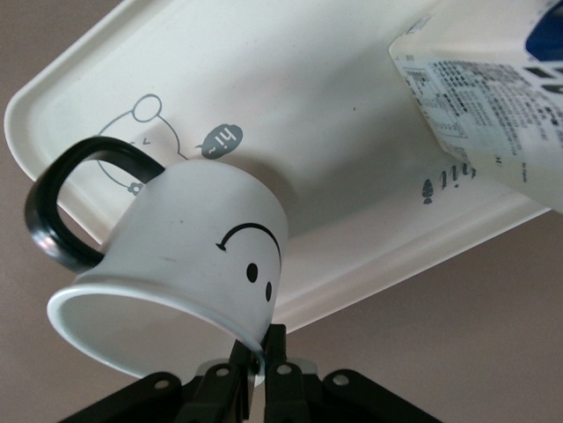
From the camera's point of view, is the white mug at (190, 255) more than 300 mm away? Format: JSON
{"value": false}
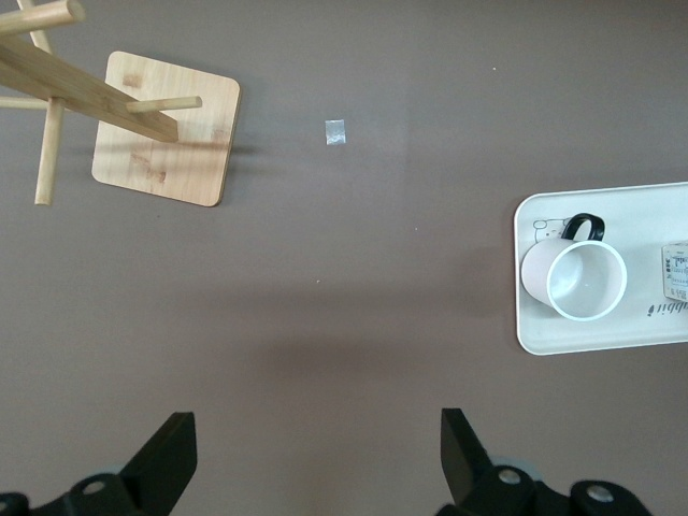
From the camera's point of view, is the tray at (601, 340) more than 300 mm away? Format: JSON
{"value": true}
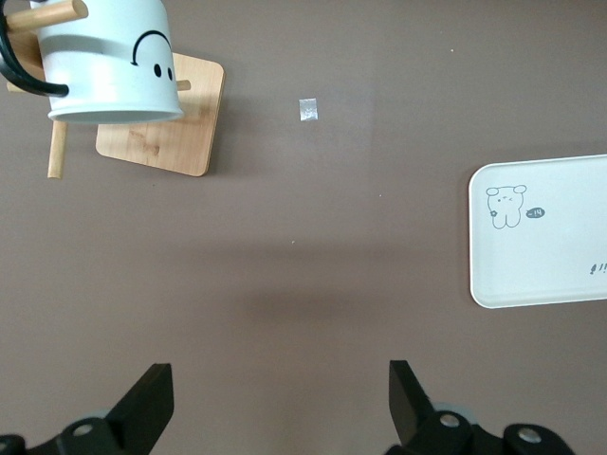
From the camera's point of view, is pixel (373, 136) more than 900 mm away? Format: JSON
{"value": false}
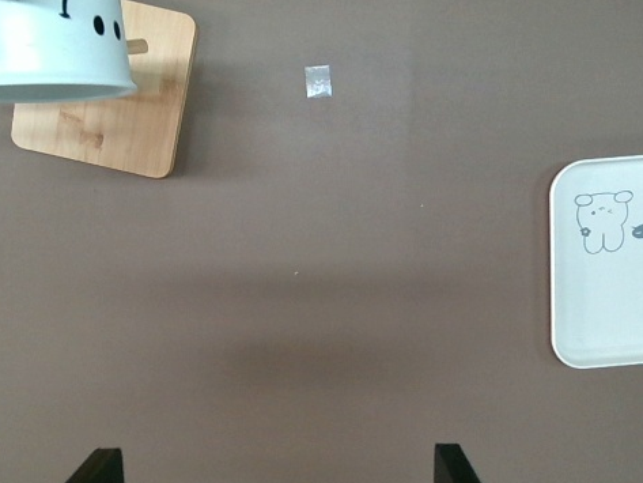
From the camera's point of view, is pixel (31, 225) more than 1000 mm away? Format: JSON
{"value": false}
